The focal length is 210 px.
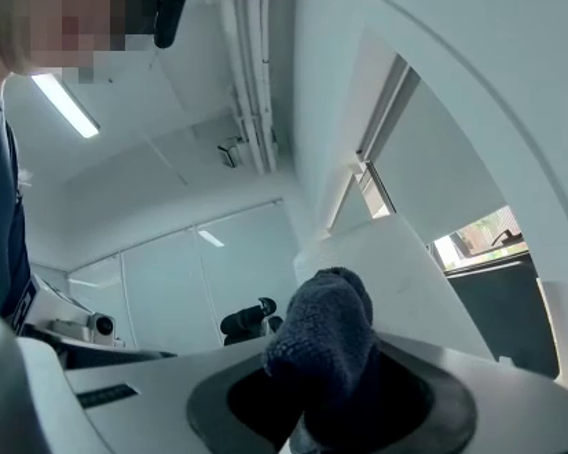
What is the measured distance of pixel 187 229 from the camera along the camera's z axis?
119.97 inches

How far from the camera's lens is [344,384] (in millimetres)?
57

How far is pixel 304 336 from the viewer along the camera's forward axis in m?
0.063

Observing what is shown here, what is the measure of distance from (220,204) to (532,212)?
3.229 m

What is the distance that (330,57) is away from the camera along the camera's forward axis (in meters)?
0.802

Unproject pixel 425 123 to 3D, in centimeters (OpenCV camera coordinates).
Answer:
(51.3, -40.9, 61.8)

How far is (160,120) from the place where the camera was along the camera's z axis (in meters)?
2.904

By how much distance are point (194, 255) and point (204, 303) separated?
66.6 centimetres

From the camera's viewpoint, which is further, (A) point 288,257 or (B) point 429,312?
(A) point 288,257

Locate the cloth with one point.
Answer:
(322, 332)

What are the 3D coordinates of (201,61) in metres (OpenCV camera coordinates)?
(-1.126, -2.005, 2.216)

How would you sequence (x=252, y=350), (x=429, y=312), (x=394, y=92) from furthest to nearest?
(x=394, y=92) → (x=429, y=312) → (x=252, y=350)

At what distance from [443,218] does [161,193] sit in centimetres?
369.2

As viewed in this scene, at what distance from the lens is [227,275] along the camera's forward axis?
2806mm

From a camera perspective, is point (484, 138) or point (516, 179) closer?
point (516, 179)

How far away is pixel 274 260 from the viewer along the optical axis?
282.3 centimetres

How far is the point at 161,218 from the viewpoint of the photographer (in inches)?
122.95

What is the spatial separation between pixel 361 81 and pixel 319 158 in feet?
2.592
